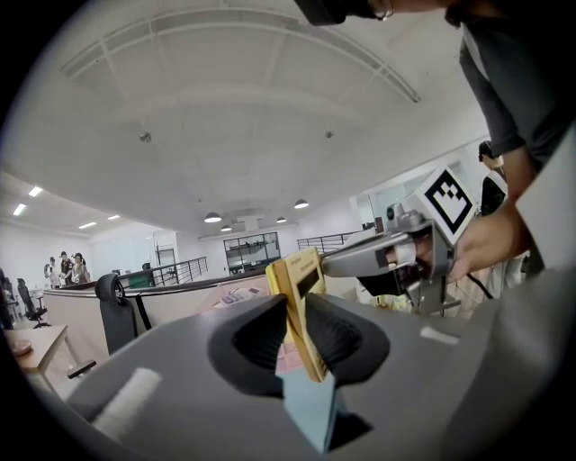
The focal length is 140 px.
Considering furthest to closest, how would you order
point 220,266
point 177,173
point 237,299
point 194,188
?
1. point 220,266
2. point 194,188
3. point 177,173
4. point 237,299

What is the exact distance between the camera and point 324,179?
15.680ft

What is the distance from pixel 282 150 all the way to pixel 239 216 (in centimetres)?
428.8

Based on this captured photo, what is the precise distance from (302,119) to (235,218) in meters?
5.350

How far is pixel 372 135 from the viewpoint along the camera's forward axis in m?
2.849

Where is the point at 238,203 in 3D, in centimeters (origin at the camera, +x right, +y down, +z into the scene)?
(-225.1, -109.2, 557.2)

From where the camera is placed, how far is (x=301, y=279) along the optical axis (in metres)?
0.117

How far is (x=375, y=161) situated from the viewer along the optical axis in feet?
9.942

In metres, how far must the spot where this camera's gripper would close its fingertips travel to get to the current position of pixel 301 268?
0.020

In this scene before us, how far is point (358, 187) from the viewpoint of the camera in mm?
3729

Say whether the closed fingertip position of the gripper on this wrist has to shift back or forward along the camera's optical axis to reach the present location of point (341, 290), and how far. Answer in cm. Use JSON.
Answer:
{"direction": "forward", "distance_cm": 84.7}

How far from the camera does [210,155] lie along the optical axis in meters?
2.749

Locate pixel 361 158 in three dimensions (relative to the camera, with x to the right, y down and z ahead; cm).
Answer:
(201.0, -199.6, 333.8)

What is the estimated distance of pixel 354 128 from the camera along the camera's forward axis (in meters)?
2.807

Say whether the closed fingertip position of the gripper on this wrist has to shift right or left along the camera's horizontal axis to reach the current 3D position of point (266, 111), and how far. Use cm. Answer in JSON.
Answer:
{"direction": "left", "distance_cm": 45.5}

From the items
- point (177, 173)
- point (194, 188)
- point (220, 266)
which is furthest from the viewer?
point (220, 266)

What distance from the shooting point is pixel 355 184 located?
3.799 m

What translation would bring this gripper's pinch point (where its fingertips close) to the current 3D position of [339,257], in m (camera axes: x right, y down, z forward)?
(0.047, -0.022, 0.033)

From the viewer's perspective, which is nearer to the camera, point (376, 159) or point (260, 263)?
point (376, 159)

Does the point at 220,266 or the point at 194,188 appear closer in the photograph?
the point at 194,188

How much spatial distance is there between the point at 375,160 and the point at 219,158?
4043mm

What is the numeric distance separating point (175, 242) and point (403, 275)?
596.6 cm

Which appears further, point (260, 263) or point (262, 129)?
point (260, 263)

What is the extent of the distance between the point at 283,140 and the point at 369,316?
11.963ft

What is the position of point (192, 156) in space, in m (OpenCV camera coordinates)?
(-2.307, -1.699, 2.557)

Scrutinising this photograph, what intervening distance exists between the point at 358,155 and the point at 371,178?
30.61 inches

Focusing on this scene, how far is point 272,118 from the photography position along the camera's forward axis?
228.4cm
